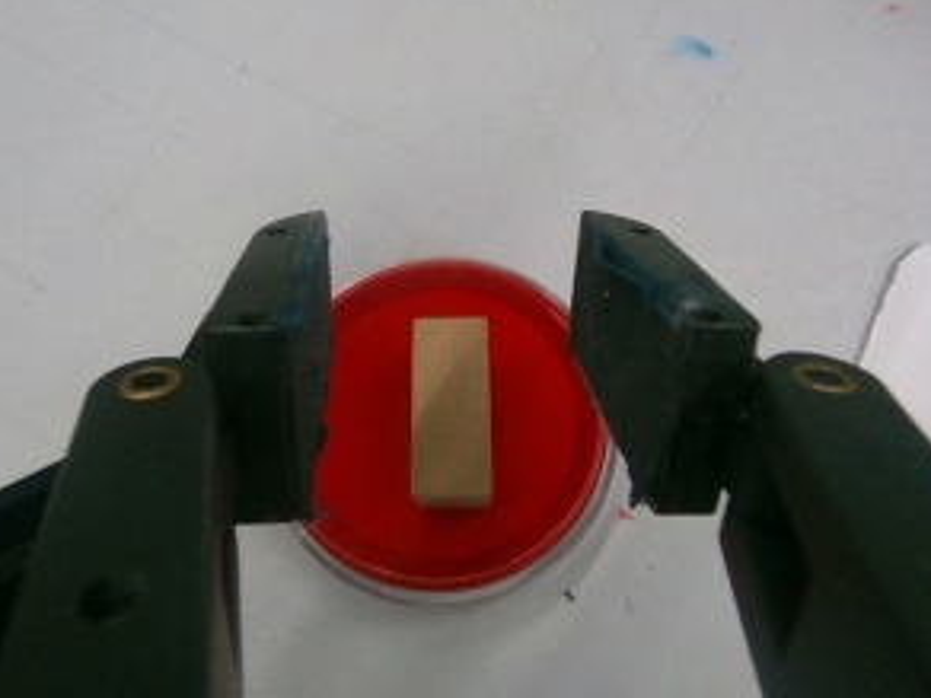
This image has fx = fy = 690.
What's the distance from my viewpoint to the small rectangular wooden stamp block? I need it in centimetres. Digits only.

13.2

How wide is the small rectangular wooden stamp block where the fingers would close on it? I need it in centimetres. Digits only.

1.4

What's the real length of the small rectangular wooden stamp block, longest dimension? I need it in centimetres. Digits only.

3.7

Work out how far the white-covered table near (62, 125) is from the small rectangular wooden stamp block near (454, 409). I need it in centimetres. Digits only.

16.3

